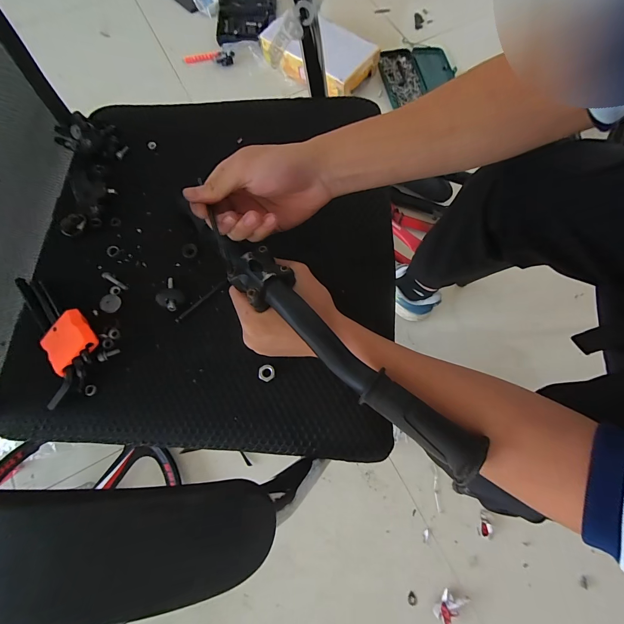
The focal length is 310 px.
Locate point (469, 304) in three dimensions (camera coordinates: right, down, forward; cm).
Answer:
(44.0, -2.1, 85.5)

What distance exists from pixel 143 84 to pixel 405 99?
0.862 meters

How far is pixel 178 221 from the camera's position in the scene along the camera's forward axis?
0.389 m

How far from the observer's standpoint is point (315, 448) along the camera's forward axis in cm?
31.0

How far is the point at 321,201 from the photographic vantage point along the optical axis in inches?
11.35

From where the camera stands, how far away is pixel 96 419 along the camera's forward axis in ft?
1.049

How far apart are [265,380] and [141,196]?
293 mm

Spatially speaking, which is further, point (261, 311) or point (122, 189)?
point (122, 189)

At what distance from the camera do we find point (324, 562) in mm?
669

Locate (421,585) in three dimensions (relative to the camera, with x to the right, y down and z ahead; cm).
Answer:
(23.4, 58.4, 65.6)

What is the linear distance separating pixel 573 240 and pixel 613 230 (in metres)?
0.038

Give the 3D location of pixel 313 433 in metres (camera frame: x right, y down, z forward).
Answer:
(0.002, 0.122, 0.308)

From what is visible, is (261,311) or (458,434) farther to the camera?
(261,311)

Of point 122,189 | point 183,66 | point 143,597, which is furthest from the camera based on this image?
point 183,66

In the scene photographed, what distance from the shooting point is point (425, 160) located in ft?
0.881

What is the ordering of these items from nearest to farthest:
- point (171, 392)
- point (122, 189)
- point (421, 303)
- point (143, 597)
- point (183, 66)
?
1. point (143, 597)
2. point (171, 392)
3. point (122, 189)
4. point (421, 303)
5. point (183, 66)

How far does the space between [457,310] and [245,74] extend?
3.324 ft

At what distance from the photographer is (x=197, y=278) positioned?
1.194ft

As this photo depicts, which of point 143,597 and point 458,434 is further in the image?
point 458,434

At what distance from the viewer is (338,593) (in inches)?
25.88

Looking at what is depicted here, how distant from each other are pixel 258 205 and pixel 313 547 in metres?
0.731

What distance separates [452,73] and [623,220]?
1.015m

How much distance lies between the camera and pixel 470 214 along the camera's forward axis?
16.62 inches
